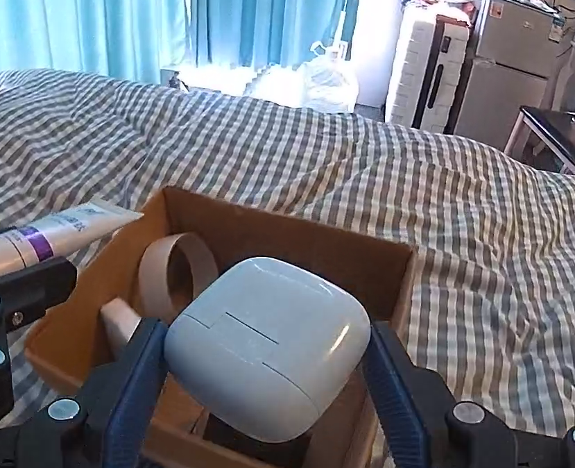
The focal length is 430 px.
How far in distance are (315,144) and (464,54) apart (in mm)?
1422

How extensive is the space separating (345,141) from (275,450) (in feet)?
1.43

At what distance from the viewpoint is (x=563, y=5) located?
1.66 meters

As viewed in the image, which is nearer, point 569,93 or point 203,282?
point 203,282

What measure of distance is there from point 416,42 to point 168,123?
1.41 m

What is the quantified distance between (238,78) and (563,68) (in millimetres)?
1762

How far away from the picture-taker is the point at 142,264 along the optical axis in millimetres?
335

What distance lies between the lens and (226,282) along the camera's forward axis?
0.12m

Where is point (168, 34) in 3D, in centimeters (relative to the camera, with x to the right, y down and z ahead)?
(-57.5, -97.1, 186.9)

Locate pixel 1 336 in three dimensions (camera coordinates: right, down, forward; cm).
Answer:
(-8.3, 3.1, 10.2)

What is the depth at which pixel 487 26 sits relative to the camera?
5.059 ft

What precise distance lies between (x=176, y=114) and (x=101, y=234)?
0.51 meters

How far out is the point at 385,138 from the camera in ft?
1.99

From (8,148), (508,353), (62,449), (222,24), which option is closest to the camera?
(62,449)

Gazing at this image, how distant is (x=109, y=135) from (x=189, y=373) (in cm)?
55.4

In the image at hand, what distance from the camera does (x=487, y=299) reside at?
0.40m

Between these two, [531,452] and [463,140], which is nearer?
[531,452]

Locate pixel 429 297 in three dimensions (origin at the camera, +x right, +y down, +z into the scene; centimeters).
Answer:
(14.3, 6.4, 41.0)

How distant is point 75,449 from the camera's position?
0.07 m

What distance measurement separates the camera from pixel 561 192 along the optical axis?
572 mm

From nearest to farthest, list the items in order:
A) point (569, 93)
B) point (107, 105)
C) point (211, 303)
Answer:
point (211, 303) < point (107, 105) < point (569, 93)

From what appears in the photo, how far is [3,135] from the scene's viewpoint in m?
0.47

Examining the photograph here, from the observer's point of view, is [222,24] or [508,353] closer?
[508,353]
